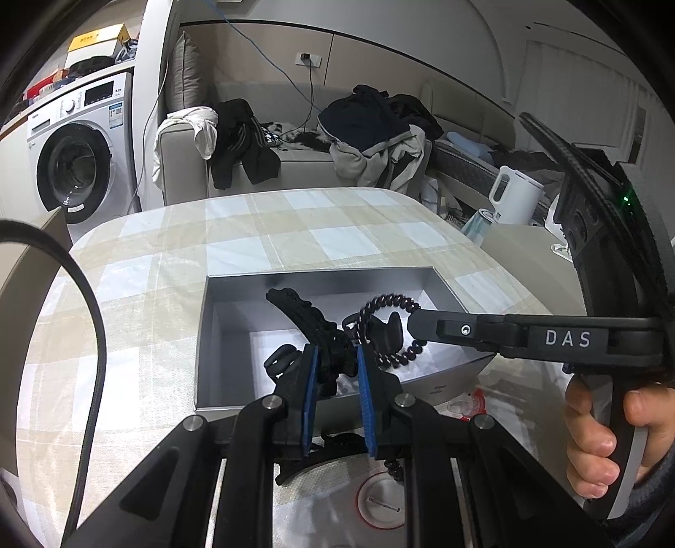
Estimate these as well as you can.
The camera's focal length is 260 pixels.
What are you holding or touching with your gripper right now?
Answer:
The blue-edged jaws appear to be holding a black hair clip over the open box.
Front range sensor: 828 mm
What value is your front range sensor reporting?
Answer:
828 mm
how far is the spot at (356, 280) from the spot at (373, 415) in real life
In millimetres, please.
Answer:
136
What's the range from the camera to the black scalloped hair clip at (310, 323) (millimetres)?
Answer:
146
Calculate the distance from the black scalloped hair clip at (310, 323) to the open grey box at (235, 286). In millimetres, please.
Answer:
68
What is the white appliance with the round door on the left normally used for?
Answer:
Washing clothes
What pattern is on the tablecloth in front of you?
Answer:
Beige and white checks
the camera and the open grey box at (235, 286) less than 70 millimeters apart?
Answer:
no
